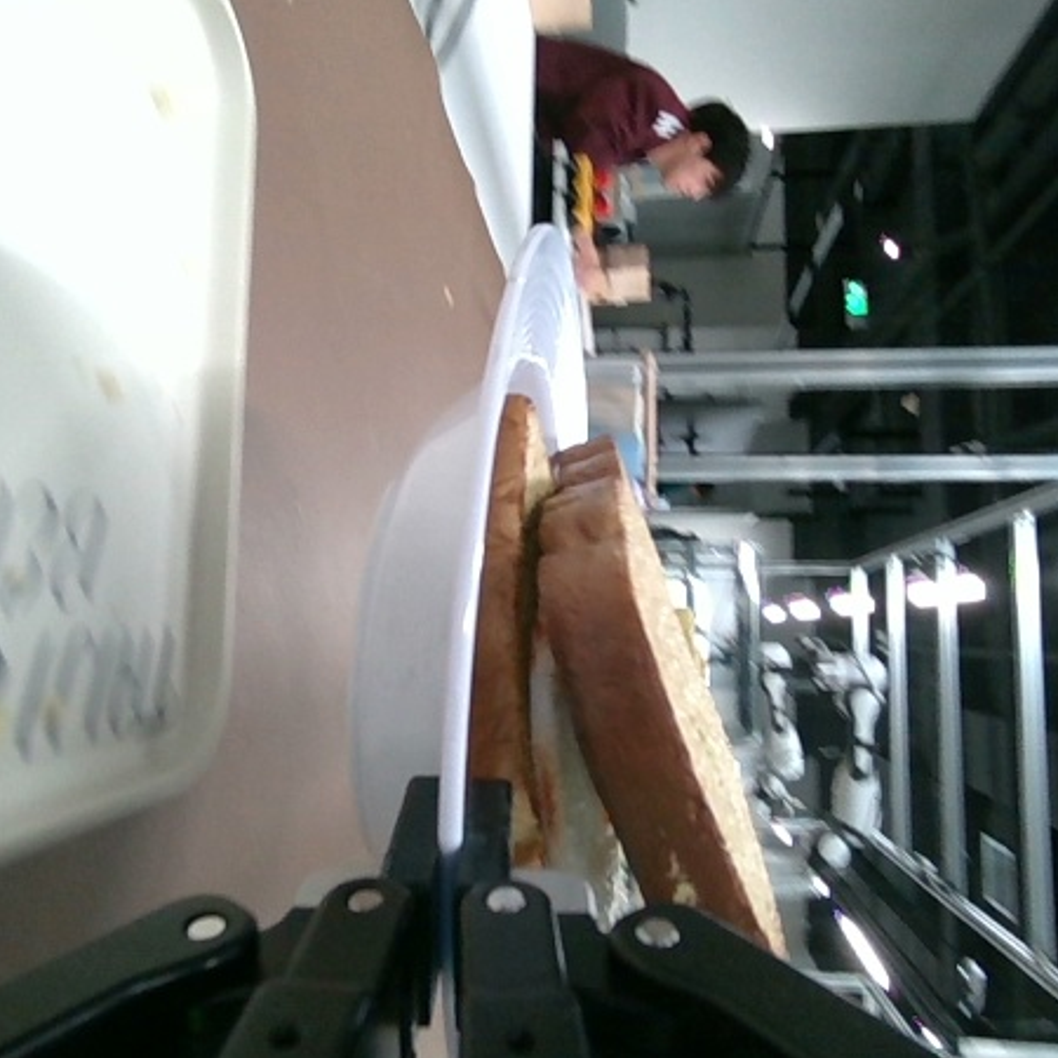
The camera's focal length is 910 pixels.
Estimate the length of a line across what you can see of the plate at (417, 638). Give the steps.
True size ≈ 14.2 cm
Edge pixels: (370, 844), (556, 232)
Size in pixels = √((556 − 370)² + (844 − 232)²) = 640 px
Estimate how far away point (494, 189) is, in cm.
104.5
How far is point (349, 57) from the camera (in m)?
0.493
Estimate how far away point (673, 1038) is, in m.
0.105
